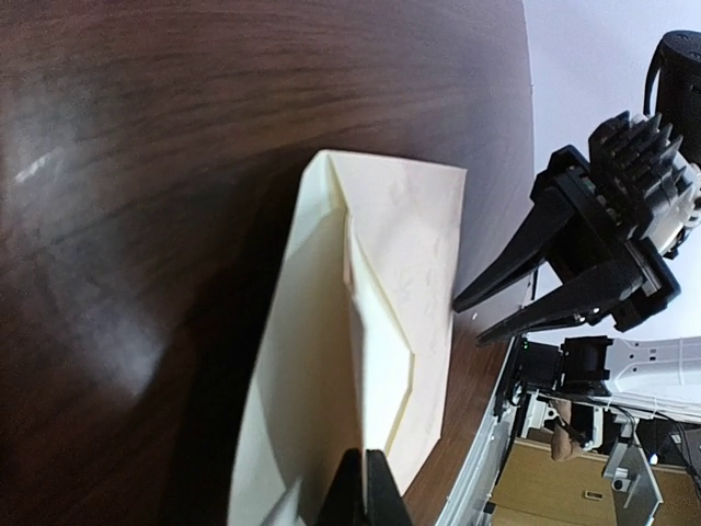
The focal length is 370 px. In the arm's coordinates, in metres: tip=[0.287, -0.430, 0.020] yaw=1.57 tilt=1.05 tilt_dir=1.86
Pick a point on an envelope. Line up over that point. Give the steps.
Envelope: at (352, 372)
Spot straight below the gripper: (323, 449)
Gap right in the picture ≈ 0.005 m
Gap up in the picture ≈ 0.026 m
Picture right, in the arm's axes = (cos(yaw), sin(yaw)) = (cos(1.57), sin(1.57)) = (0.001, 1.000)
Picture up, in the arm's axes = (-sin(yaw), cos(yaw)) = (-1.000, 0.001)
Move = gap right * picture right + gap up * picture up = 0.005 * (0.001, 1.000) + 0.026 * (-1.000, 0.001) = (-0.026, 0.005) m
New position = tip + move = (0.287, -0.430) + (-0.026, 0.005) = (0.261, -0.425) m
Distance to move = sqrt((-0.026)^2 + 0.005^2) = 0.026 m
Lined up before moving (within 0.02 m)? 0.026 >= 0.02, so no
